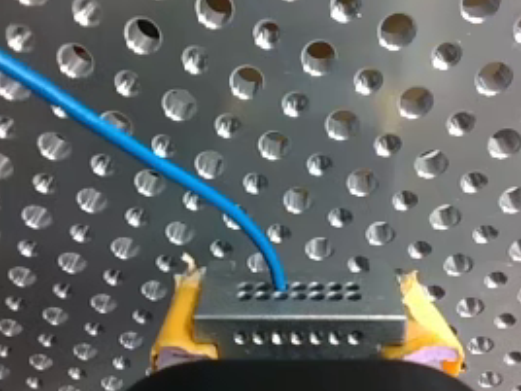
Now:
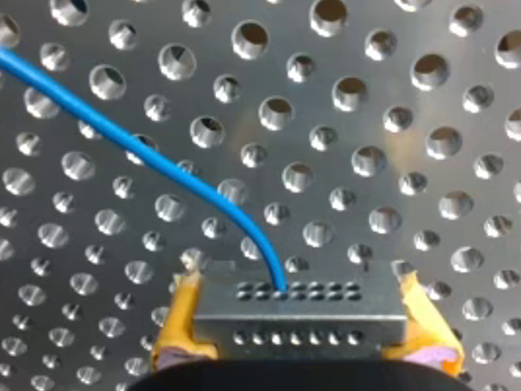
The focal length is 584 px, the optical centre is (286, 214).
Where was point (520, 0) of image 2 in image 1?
out of view
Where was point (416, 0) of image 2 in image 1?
out of view
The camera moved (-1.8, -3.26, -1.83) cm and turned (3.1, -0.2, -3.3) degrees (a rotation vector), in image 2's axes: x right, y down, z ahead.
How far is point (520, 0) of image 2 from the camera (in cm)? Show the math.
Same point in image 1: out of view, so can't triangulate
Depth ≈ 13.4 cm
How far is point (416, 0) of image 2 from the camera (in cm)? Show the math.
Same point in image 1: out of view, so can't triangulate
Depth ≈ 13.7 cm
